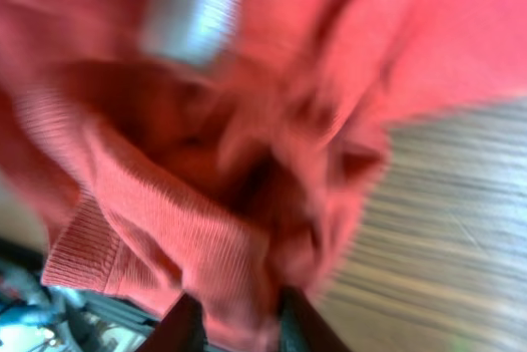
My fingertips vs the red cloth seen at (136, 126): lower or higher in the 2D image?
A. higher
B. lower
B
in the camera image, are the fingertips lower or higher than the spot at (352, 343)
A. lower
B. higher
B
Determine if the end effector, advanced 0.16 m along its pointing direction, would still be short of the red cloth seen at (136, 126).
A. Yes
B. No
B
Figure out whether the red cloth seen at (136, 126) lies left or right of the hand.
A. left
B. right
A
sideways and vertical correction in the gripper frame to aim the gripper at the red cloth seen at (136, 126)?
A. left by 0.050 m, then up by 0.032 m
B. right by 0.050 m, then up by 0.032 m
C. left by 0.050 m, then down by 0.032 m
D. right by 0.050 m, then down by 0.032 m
A
